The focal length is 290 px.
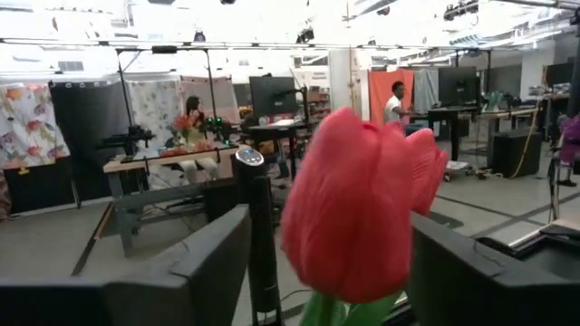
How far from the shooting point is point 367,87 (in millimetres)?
5388

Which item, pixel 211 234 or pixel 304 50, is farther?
pixel 304 50

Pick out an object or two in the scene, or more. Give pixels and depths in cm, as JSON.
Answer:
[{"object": "red tulip", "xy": [358, 204], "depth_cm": 7.8}]

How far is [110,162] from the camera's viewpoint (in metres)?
2.492

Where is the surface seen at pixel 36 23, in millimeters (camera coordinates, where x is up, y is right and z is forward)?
(1791, -3208, 3647)

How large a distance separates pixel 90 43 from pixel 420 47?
5.065 metres

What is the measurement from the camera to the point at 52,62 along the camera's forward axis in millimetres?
3989

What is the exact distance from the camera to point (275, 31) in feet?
15.684

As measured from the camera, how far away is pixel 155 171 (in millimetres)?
2797

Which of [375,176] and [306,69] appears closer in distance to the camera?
[375,176]

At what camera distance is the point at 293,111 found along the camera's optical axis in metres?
3.360

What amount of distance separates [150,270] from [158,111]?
3953mm

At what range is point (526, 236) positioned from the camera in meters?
0.635

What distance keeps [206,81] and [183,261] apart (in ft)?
11.798

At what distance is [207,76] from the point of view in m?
3.449

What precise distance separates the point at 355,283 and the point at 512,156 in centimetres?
461.5

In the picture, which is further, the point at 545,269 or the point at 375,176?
the point at 545,269

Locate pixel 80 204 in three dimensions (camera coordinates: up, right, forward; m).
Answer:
(-0.563, -3.106, 4.249)
